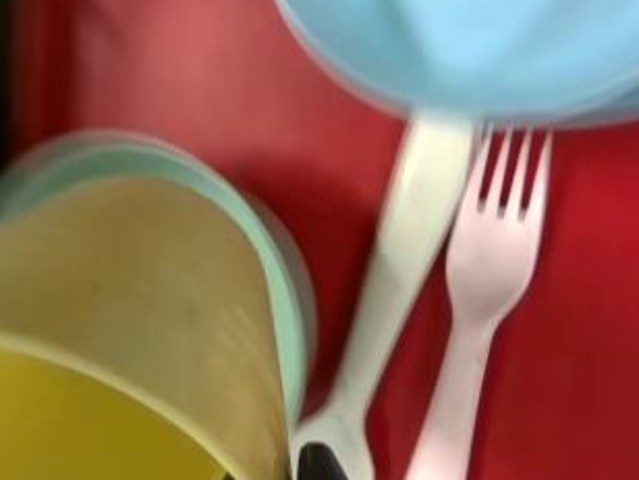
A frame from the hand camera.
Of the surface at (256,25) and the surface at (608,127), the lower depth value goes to the surface at (608,127).
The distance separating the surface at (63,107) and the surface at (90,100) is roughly 0.4 inches.
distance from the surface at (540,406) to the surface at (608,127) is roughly 3.4 inches
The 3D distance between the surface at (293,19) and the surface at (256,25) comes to 1.2 inches.
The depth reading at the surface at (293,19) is 8.0 inches.
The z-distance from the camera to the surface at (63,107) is 10.0 inches.
